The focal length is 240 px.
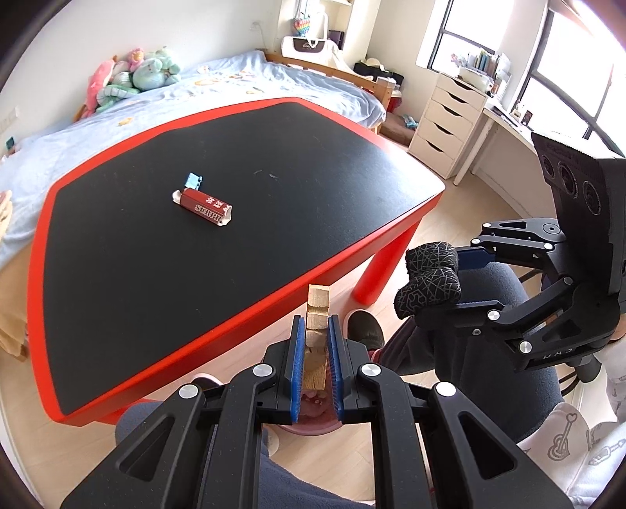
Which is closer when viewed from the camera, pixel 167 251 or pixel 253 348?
pixel 167 251

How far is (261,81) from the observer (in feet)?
2.973

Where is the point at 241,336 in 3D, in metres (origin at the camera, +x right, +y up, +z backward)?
(-0.074, -0.070, -0.222)

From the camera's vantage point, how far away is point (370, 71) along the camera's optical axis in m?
1.555

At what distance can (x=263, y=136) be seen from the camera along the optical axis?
0.404 metres

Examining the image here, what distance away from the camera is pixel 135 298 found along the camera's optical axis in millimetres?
195

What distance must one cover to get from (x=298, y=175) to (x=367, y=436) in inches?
26.01

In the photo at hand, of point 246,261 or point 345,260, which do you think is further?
point 345,260

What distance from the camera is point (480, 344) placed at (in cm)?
22.1

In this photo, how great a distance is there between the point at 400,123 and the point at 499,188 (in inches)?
39.52

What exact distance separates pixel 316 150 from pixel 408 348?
1.253ft

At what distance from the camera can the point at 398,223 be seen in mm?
321

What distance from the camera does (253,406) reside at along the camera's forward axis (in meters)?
0.062

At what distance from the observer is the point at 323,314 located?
0.129 m

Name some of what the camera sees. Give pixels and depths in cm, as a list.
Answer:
- pale notched wooden clip (318,309): 13.1 cm

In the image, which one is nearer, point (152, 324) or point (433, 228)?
point (152, 324)

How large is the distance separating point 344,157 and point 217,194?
23.0 cm

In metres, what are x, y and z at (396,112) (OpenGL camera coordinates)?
(0.770, 1.477, -1.896)
